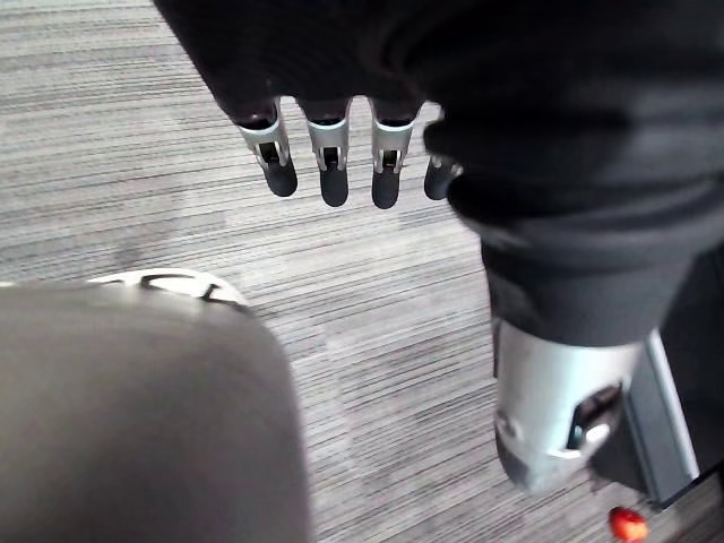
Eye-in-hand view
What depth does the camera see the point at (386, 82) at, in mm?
80mm.
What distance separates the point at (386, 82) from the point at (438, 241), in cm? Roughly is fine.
62cm.
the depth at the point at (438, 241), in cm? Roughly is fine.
68cm.
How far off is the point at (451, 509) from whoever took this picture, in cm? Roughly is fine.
65cm.
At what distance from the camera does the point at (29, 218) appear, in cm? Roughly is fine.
50cm.
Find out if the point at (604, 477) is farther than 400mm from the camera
Yes.
